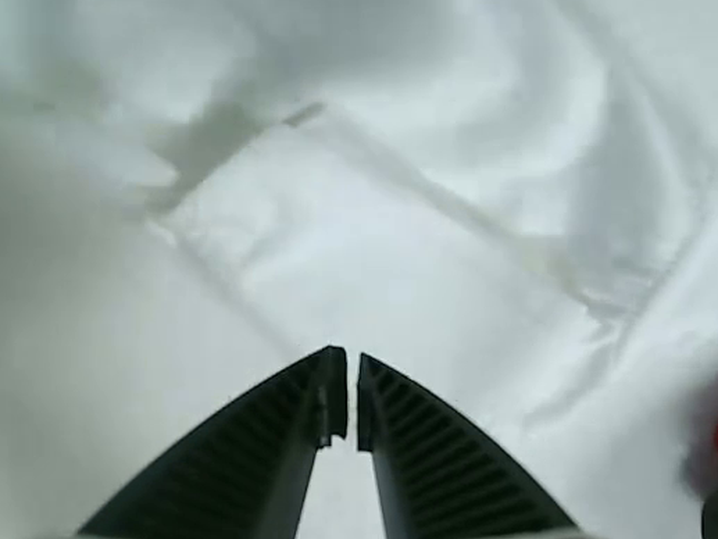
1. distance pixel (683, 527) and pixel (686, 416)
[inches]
approximately 1.9 in
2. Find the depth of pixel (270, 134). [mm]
approximately 190 mm
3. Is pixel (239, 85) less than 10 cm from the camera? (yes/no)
no
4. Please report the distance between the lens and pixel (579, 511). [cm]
approximately 23.4 cm
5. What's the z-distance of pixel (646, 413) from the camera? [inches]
approximately 8.7 in
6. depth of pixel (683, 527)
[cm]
approximately 23.6 cm
